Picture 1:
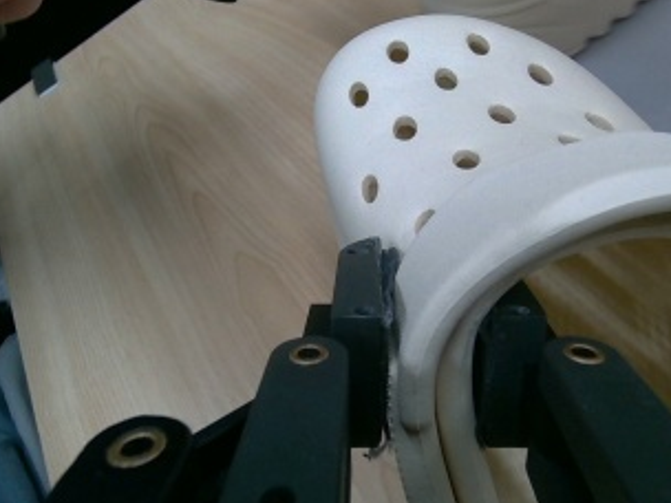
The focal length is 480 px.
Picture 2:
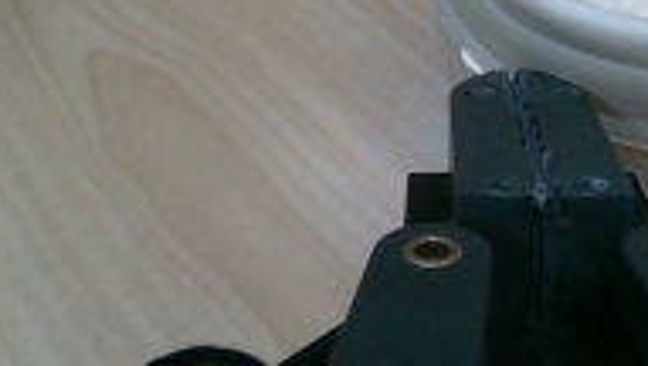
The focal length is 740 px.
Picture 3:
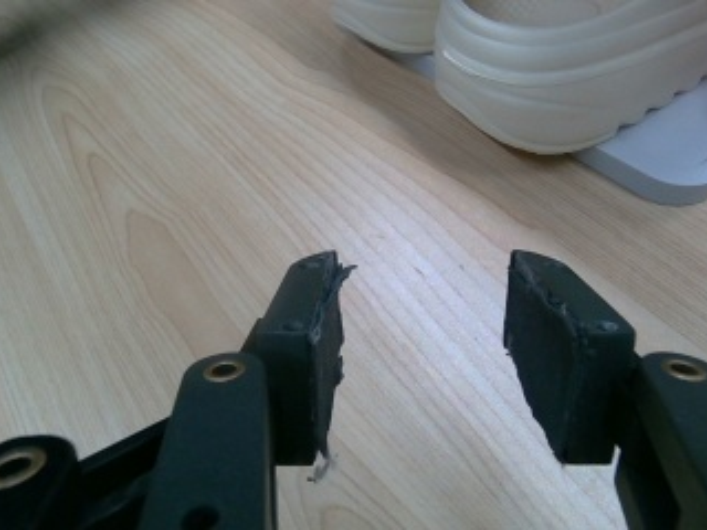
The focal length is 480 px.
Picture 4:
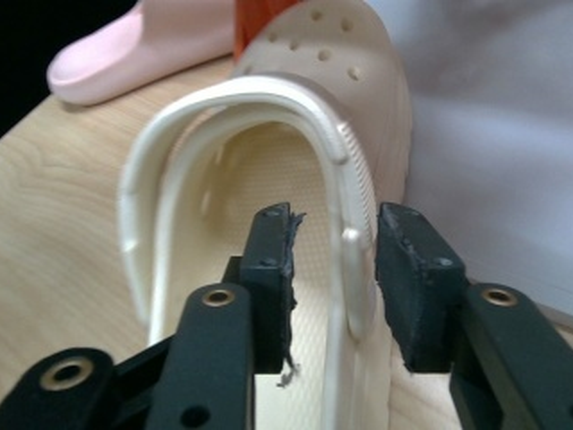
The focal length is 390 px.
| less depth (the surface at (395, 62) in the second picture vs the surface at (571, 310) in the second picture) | surface at (571, 310) in the second picture |
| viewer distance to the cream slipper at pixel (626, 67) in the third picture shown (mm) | 164 |
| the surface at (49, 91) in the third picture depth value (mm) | 322 |
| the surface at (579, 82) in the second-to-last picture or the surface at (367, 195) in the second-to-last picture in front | surface at (579, 82) in the second-to-last picture |
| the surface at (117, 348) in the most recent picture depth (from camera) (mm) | 220 |
